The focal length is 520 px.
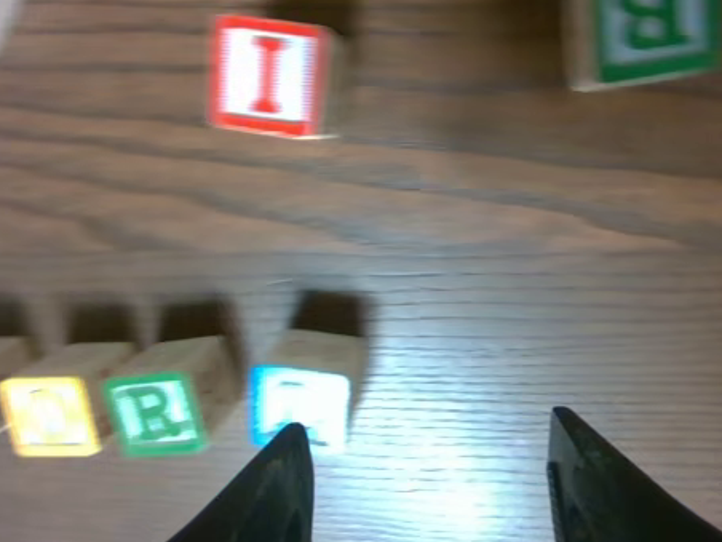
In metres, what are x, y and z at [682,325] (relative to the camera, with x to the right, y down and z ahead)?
(0.111, 0.019, 0.167)

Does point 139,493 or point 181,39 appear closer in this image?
point 181,39

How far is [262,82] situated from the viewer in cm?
14.4

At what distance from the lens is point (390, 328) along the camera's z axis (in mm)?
188

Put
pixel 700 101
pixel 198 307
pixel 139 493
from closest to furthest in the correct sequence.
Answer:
pixel 700 101, pixel 198 307, pixel 139 493

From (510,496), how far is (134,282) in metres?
0.165

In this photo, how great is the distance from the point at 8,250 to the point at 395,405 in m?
0.158

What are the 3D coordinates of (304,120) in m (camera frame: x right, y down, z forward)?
(-0.015, -0.041, 0.145)

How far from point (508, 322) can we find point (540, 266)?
0.023 meters

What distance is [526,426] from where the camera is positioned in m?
0.188

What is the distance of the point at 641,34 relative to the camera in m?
0.121

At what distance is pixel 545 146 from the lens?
6.36 inches

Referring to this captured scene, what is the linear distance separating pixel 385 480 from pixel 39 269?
0.156 m

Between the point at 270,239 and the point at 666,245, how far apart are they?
0.135m

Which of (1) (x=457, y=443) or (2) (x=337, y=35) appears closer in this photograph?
(2) (x=337, y=35)

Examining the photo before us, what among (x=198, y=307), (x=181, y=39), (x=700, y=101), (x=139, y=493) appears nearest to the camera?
(x=700, y=101)

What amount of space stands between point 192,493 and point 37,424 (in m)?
0.067

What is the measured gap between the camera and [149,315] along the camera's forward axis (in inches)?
8.11

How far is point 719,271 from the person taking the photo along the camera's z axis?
16.0cm

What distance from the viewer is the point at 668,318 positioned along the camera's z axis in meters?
0.168

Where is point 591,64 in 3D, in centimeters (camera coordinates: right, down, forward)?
(6.0, -5.3, 12.8)

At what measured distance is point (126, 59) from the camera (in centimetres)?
18.2

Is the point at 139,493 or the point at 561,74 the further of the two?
the point at 139,493
